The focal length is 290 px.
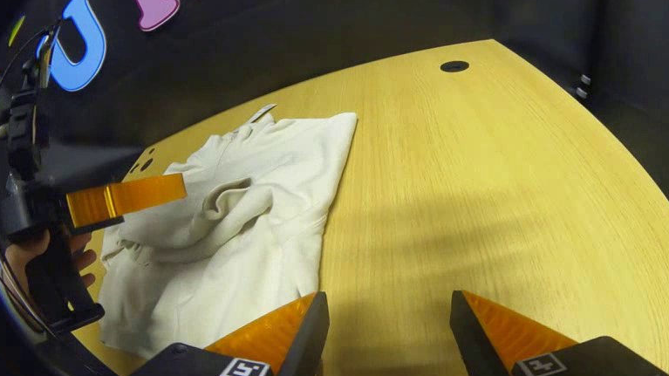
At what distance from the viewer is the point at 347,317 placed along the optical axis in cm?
20.8

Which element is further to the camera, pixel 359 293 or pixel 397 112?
pixel 397 112

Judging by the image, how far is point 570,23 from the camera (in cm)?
33.1

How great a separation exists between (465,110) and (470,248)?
0.24m

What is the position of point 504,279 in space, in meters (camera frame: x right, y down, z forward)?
(0.126, 0.082, 0.175)

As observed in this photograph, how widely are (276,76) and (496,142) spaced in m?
0.53

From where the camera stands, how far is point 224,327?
21.6 cm

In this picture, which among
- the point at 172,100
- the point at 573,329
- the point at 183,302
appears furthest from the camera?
the point at 172,100

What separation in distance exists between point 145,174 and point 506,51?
0.97 metres

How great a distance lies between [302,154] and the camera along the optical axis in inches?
14.93

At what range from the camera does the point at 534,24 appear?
390 millimetres

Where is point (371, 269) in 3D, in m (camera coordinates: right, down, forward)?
(0.030, 0.080, 0.234)

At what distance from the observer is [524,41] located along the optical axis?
0.44 m

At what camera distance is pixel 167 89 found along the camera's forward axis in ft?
2.01

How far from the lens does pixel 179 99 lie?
0.65 meters

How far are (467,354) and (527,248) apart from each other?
139 millimetres

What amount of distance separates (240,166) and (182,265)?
0.20 m

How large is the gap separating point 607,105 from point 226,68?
0.88 metres

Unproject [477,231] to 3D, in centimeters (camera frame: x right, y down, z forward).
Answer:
(12.1, 4.4, 21.6)

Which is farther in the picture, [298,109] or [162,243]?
[298,109]

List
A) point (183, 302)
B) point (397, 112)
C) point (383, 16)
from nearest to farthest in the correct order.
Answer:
point (183, 302)
point (397, 112)
point (383, 16)

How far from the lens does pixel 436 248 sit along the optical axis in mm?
223

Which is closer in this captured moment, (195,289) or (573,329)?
(573,329)
